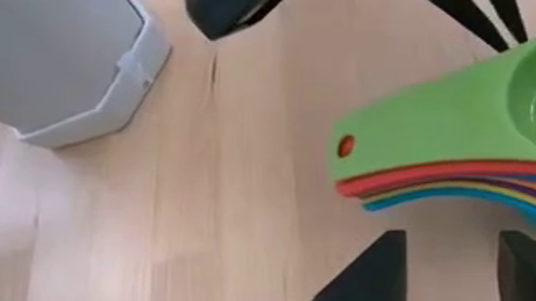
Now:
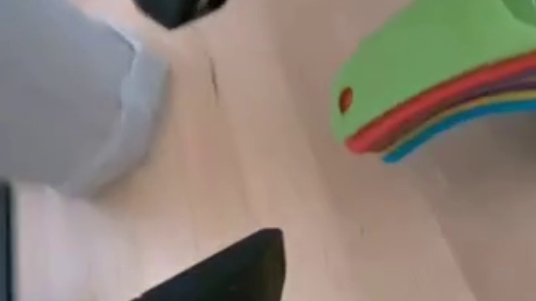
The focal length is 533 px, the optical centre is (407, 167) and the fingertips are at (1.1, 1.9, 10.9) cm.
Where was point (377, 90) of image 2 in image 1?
[377, 148]
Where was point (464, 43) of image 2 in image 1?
[465, 132]
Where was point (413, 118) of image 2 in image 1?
[404, 181]
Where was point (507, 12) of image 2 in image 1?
[508, 117]
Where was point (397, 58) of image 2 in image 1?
[404, 128]
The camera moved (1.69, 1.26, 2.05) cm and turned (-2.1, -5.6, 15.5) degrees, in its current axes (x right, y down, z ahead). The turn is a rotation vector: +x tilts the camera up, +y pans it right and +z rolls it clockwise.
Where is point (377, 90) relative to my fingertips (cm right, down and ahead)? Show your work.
Match in image 1: (377, 148)
Lens distortion: small
Corrected for the turn = (377, 148) rotated by (2.1, 5.6, -15.5) degrees = (422, 130)
Parallax in x = 422 - 377 = 45 px
Pixels from centre = 422 - 407 = 15 px
Depth = (focal length * move right - pixels from centre * move ahead) / parallax = (533 * 1.69 - 15 * 2.05) / 45 = (900.77 - 30.75) / 45 = 870.02 / 45 = 19.3 cm
Right of the camera = (x - centre x) * depth / focal length = (377 - 407) * 19.3 / 533 = -1.1 cm
Down from the camera = (y - centre y) * depth / focal length = (90 - 167) * 19.3 / 533 = -2.8 cm
Offset = (right, down, depth) - fingertips = (-1.1, -2.8, 19.3) - (1.1, 1.9, 10.9) = (-2.2, -4.7, 8.4) cm
Would the fingertips close on that exact spot? no
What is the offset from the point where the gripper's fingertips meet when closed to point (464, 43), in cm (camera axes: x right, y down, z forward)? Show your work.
Match in image 1: (465, 132)
Lens distortion: small
Corrected for the turn = (465, 132) rotated by (2.1, 5.6, -15.5) degrees = (504, 90)
Parallax in y = 90 - 43 = 47 px
Pixels from centre = 90 - 167 = -77 px
Depth = (focal length * move down - pixels from centre * move ahead) / parallax = (533 * 1.26 - (-77) * 2.05) / 47 = (671.58 - (-157.85)) / 47 = 829.43 / 47 = 17.6 cm
Right of the camera = (x - centre x) * depth / focal length = (464 - 407) * 17.6 / 533 = 1.9 cm
Down from the camera = (y - centre y) * depth / focal length = (43 - 167) * 17.6 / 533 = -4.1 cm
Offset = (right, down, depth) - fingertips = (1.9, -4.1, 17.6) - (1.1, 1.9, 10.9) = (0.8, -6.0, 6.7) cm
Would the fingertips close on that exact spot? no
